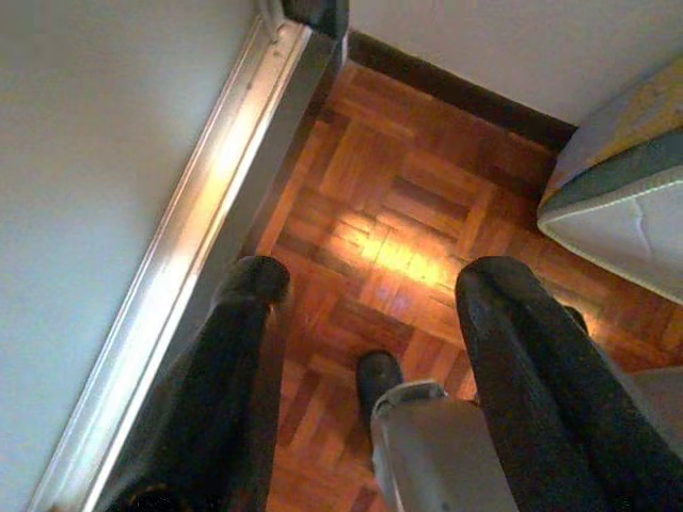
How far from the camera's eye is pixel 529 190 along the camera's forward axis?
0.651m

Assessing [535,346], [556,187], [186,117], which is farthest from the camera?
[556,187]

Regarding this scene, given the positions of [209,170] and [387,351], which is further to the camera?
[387,351]

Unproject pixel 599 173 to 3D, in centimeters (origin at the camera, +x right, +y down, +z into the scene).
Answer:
(26.5, -8.6, 45.0)

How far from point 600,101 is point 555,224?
15.1 cm

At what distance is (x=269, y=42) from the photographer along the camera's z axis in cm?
53.3

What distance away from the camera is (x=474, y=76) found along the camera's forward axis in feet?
1.897

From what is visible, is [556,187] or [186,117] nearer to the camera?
[186,117]

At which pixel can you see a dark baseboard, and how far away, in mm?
[459,90], 620 mm

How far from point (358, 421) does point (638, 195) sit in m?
0.468

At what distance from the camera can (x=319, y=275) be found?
658 millimetres

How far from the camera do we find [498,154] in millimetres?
658

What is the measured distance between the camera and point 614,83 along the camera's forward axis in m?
0.456

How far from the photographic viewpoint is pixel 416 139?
0.664 m

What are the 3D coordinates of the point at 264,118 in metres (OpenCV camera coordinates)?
(-0.098, -0.168, 0.532)

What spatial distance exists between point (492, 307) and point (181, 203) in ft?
1.557

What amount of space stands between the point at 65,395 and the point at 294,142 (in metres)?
0.392

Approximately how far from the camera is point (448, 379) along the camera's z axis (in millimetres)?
641
